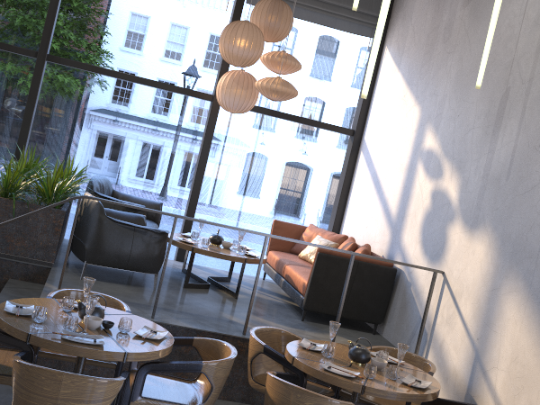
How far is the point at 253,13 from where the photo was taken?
8447mm

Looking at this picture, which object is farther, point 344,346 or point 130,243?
point 130,243

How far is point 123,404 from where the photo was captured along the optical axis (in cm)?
537

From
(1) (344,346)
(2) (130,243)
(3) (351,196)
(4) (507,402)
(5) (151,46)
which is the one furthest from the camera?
(5) (151,46)

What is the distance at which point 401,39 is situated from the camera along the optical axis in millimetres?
9234

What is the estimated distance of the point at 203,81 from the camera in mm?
26479

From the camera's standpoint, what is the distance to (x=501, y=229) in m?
6.10

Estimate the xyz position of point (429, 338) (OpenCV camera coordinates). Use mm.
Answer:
(1377, 1172, 6912)

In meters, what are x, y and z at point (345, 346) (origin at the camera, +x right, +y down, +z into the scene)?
(0.57, 1.08, 6.08)

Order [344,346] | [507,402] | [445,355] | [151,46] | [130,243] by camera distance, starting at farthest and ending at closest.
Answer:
[151,46] > [130,243] > [445,355] > [344,346] > [507,402]

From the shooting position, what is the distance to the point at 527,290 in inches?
220

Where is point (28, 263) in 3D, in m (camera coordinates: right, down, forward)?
(-2.25, 0.56, 7.50)

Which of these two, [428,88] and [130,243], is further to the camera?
[428,88]

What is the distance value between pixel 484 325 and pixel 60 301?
3106mm

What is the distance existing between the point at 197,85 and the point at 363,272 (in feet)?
64.2

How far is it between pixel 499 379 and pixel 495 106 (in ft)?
7.41

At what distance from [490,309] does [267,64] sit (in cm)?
384

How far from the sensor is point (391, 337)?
7.71 m

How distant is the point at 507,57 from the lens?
21.6ft

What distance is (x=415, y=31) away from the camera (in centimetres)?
885

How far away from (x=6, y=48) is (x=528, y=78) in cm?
582

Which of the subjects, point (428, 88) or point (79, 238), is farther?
point (428, 88)

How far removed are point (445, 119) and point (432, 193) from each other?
2.36ft
